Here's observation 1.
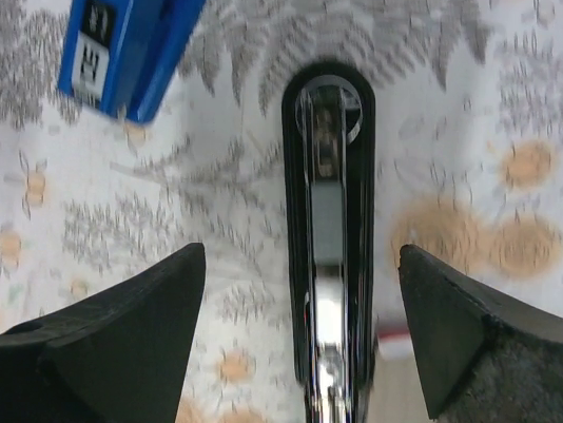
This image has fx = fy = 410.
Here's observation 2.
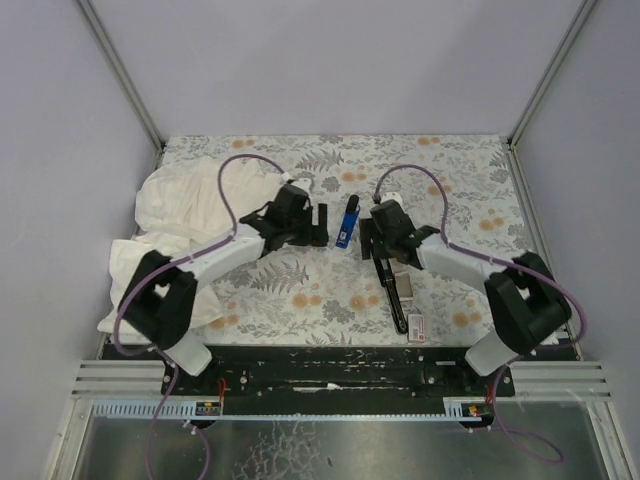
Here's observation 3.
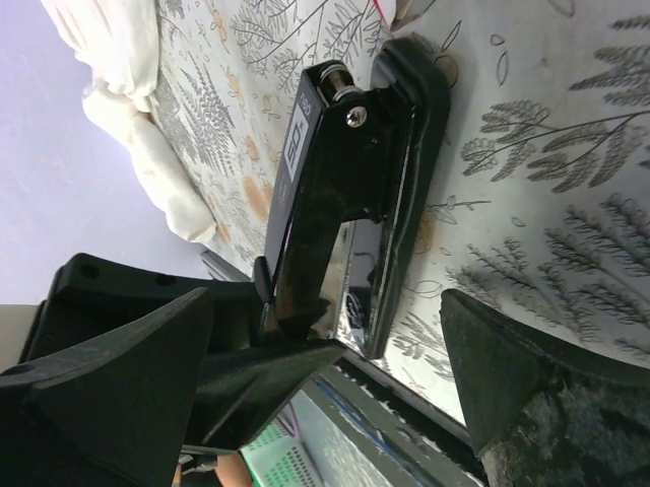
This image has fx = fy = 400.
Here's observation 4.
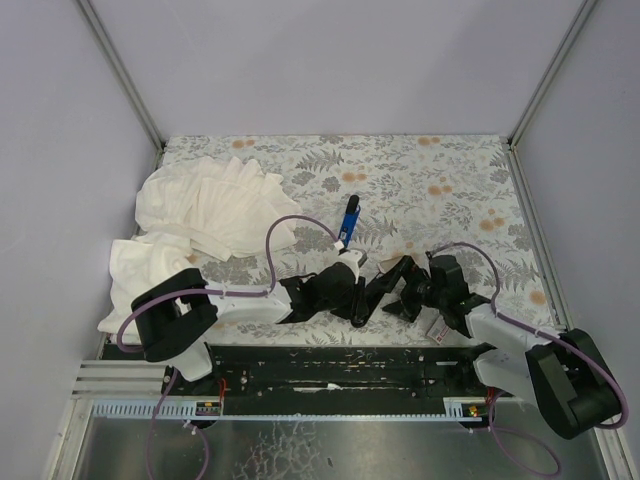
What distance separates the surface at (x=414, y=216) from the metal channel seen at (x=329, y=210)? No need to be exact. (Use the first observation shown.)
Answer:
~52 mm
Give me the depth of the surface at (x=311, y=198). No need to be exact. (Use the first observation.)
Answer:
~163 mm
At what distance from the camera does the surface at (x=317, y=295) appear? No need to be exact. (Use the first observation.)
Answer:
~172 mm
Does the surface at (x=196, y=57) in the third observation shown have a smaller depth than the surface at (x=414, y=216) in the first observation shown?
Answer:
No
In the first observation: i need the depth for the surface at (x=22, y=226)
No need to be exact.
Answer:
~215 mm
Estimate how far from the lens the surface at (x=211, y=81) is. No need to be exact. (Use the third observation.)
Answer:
~283 mm
